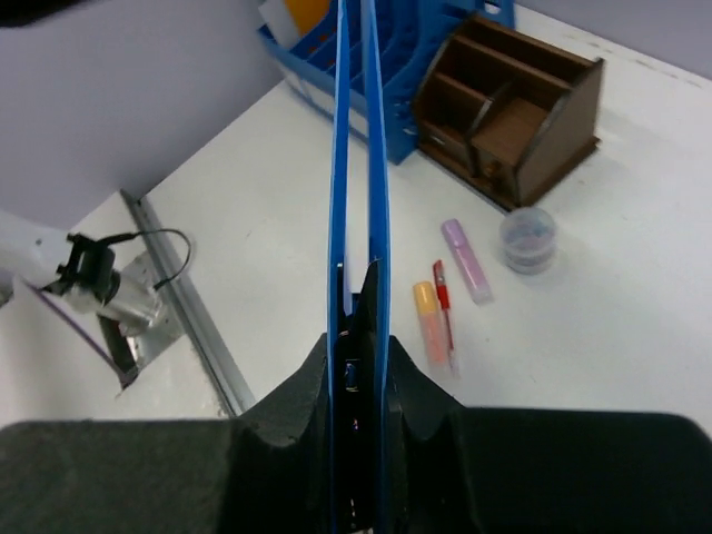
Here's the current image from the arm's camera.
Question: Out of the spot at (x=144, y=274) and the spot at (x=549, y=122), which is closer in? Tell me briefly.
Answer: Pretty sure it's the spot at (x=549, y=122).

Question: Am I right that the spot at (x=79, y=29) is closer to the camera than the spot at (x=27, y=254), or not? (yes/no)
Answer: No.

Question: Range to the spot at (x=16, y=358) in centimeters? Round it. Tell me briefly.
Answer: Close to 75 centimeters.

